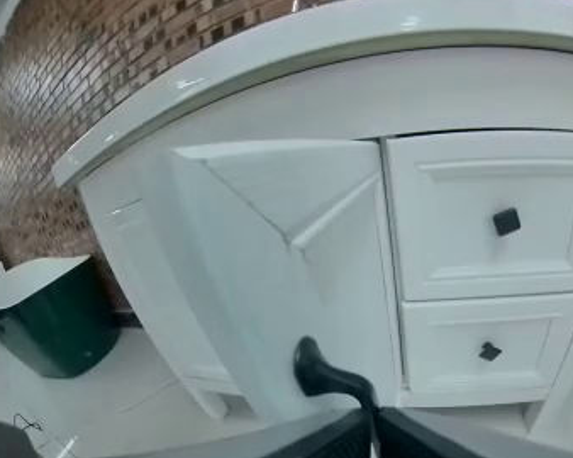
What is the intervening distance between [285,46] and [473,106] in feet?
0.669

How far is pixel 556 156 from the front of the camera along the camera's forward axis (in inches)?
7.21

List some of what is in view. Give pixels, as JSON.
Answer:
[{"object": "door", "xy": [273, 245]}]

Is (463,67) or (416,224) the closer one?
(463,67)

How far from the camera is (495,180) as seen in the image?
22.5 centimetres

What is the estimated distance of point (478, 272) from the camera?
263 mm

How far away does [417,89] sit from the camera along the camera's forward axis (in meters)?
0.236

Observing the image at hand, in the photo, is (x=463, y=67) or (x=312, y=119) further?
(x=312, y=119)

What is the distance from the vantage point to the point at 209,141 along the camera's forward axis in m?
0.363

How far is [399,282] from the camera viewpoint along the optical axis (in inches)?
12.56

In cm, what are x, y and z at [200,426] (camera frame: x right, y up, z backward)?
(-32.5, -61.3, -71.3)

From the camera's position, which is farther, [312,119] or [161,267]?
[161,267]

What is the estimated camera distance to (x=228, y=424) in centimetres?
68.6

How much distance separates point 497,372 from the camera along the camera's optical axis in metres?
0.290

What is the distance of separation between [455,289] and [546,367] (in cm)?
26.1

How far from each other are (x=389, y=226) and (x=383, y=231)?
1.1 cm

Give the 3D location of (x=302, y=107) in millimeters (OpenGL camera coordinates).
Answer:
(13, 140, -296)

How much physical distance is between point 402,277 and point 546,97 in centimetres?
28.4
